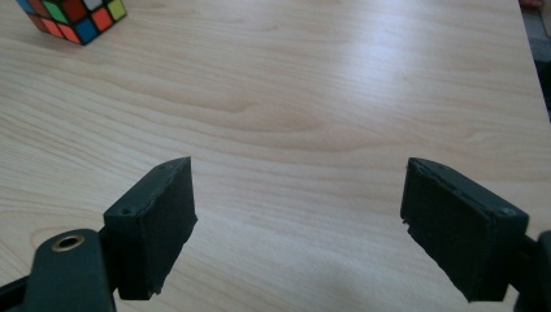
extra depth of the spot at (x=79, y=24) over the spot at (x=539, y=225) = 7.8 centimeters
extra depth of the spot at (x=419, y=289) over the spot at (x=164, y=251) = 6.1 centimeters
extra depth of the spot at (x=372, y=209) over the spot at (x=161, y=169) = 7.3 centimeters
